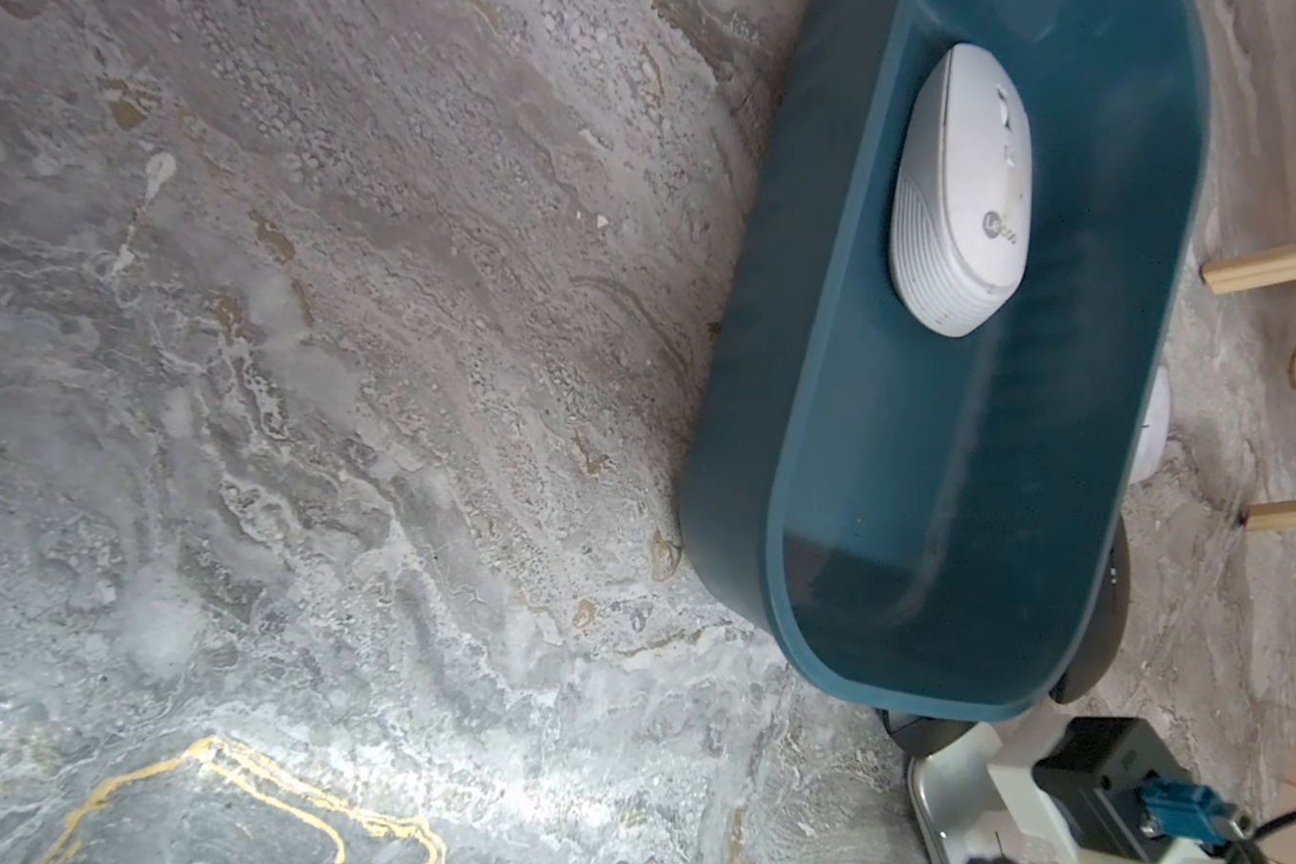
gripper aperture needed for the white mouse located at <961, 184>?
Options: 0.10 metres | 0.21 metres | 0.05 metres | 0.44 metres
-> 0.05 metres
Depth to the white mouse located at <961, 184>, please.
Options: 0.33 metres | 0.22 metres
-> 0.22 metres
